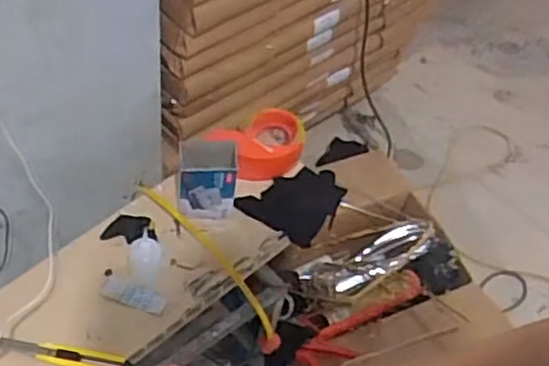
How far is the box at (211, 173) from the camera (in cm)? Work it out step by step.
Opposite edges: (207, 138), (207, 218)
True size ≈ 12.4 cm
Size in pixels = 218 - 138 = 80 px
Focal length ≈ 700 px
Depth = focal length * true size / size in pixels = 700 * 12.4 / 80 = 108.5 cm
